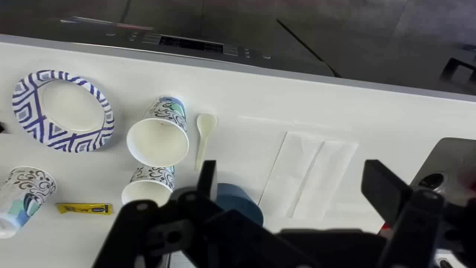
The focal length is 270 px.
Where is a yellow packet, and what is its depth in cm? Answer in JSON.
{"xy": [81, 207], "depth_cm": 60.3}
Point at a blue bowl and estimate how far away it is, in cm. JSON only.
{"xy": [233, 199], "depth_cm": 54.2}
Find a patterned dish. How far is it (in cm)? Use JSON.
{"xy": [67, 140], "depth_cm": 48.8}
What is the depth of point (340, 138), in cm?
56.3
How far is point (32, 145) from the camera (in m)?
0.51
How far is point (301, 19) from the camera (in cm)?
127.5
